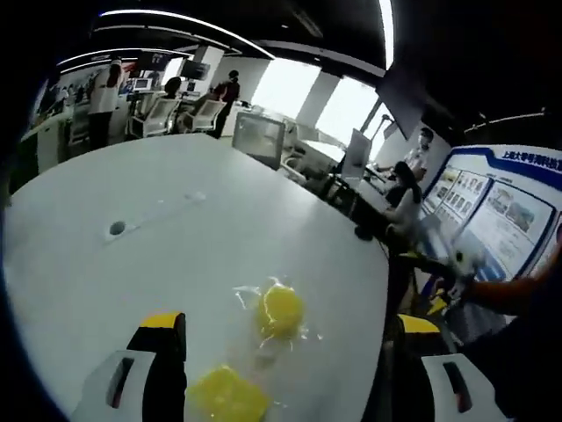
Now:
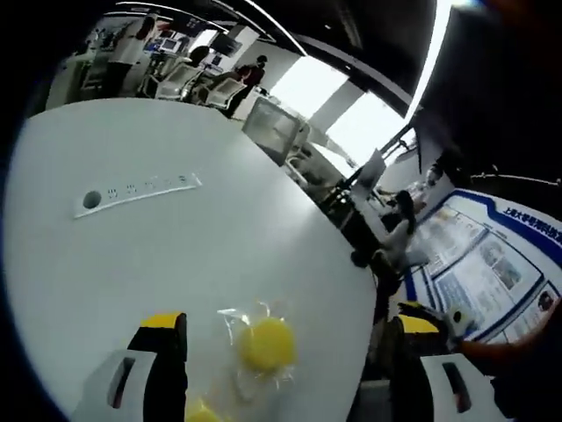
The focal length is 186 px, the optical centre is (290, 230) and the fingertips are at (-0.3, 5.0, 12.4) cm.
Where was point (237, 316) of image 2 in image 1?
[249, 290]
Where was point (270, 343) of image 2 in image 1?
[279, 308]
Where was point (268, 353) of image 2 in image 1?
[279, 317]
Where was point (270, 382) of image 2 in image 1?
[287, 344]
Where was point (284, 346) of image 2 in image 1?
[292, 308]
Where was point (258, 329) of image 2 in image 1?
[268, 297]
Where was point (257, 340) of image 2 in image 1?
[268, 307]
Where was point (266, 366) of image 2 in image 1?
[279, 328]
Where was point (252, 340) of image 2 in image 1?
[264, 307]
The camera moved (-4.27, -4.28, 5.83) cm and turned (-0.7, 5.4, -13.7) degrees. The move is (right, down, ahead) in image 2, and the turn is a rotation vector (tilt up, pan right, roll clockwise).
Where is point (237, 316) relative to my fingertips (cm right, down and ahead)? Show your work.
Match in image 1: (249, 290)
Lens distortion: too large to triangulate
Depth ≈ 25.0 cm
Right of the camera ≈ -8.0 cm
Down from the camera ≈ 12.9 cm
Offset = (right, down, depth) − fingertips = (-8.0, 12.9, 25.0) − (-0.3, 5.0, 12.4) = (-7.7, 7.9, 12.6) cm
Would closing now pinch that exact spot? no
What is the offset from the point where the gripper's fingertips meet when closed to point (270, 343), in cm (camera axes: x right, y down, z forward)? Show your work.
Match in image 1: (279, 308)
Lens distortion: too large to triangulate
Depth ≈ 21.3 cm
Right of the camera ≈ -2.7 cm
Down from the camera ≈ 14.9 cm
Offset = (right, down, depth) − fingertips = (-2.7, 14.9, 21.3) − (-0.3, 5.0, 12.4) = (-2.4, 9.9, 8.9) cm
Would closing now pinch that exact spot? no
